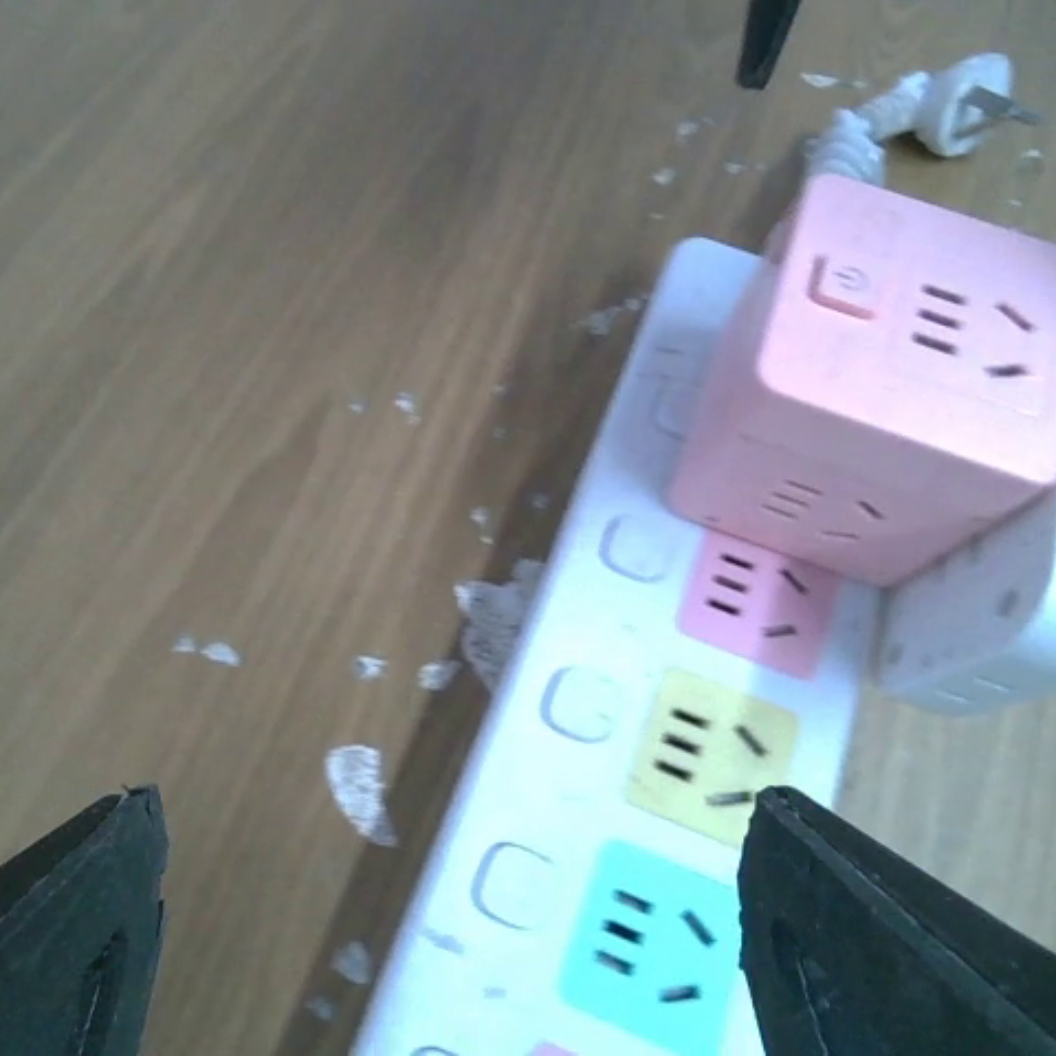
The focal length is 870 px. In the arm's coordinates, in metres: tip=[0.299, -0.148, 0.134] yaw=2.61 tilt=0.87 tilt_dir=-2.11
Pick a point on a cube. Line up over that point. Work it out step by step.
Cube: at (896, 375)
Going straight down, the gripper lands at: (443, 883)
Offset right in the image: about 0.087 m
Offset up in the image: about 0.086 m
Image right, in the arm's axes = (cos(yaw), sin(yaw)) = (cos(2.61), sin(2.61)) = (-0.862, 0.507)
Image up, in the arm's axes = (-sin(yaw), cos(yaw)) = (-0.507, -0.862)
Move = offset right * image right + offset up * image up = 0.087 * (-0.862, 0.507) + 0.086 * (-0.507, -0.862) = (-0.119, -0.030) m
Target = tip + move = (0.299, -0.148) + (-0.119, -0.030) = (0.180, -0.178) m
Length of the move = sqrt((-0.119)^2 + (-0.030)^2) = 0.123 m
Lined up before moving (within 0.02 m)? 0.123 >= 0.02, so no
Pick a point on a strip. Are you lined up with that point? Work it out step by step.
Strip: at (500, 881)
Going straight down, the gripper lands at: (443, 883)
Offset right in the image: about 0.013 m
Offset up in the image: about 0.000 m
Image right, in the arm's axes = (cos(yaw), sin(yaw)) = (cos(2.61), sin(2.61)) = (-0.862, 0.507)
Image up, in the arm's axes = (-sin(yaw), cos(yaw)) = (-0.507, -0.862)
Move = offset right * image right + offset up * image up = 0.013 * (-0.862, 0.507) + 0.000 * (-0.507, -0.862) = (-0.011, 0.007) m
Target = tip + move = (0.299, -0.148) + (-0.011, 0.007) = (0.288, -0.141) m
Length of the move = sqrt((-0.011)^2 + 0.007^2) = 0.013 m
Lined up (within 0.02 m)? 0.013 < 0.02, so yes
